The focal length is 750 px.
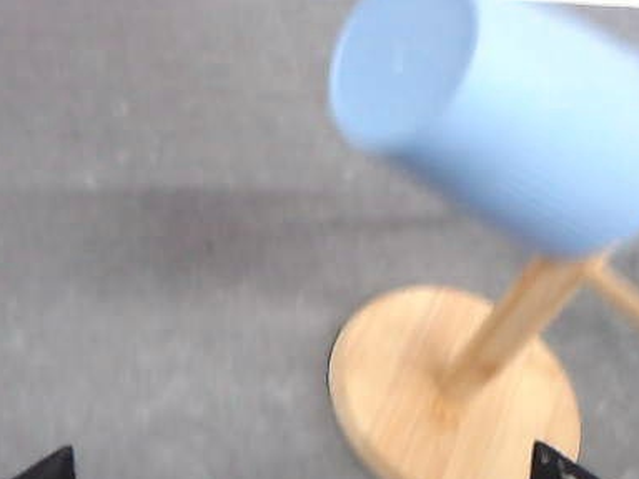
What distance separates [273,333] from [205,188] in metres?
0.117

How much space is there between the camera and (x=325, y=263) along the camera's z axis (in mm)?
489

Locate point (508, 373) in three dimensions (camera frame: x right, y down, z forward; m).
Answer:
(0.114, 0.081, 0.453)

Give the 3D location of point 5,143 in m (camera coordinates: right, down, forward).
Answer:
(-0.198, -0.060, 0.481)

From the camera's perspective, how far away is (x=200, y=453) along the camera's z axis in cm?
38.3

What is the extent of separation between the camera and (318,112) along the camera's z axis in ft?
1.923

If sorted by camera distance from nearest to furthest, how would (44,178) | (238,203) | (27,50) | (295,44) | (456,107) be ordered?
(456,107)
(44,178)
(238,203)
(27,50)
(295,44)

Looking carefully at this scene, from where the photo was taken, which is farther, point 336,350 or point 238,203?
point 238,203

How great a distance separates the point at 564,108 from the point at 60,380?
28.4 centimetres

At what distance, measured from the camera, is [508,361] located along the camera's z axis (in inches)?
15.63

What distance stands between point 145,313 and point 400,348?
0.150 metres

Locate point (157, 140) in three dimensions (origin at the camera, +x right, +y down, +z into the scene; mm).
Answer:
(-111, -67, 520)

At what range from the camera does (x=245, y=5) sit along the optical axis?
653mm

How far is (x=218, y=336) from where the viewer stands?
1.415 ft

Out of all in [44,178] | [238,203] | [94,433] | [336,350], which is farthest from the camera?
[238,203]

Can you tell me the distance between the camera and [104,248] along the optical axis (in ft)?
1.475

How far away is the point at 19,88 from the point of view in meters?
0.515

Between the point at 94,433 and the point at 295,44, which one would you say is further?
the point at 295,44

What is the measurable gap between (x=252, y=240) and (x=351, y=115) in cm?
25.8

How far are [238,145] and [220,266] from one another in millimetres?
111

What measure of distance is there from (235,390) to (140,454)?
64 millimetres

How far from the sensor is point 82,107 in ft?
1.706
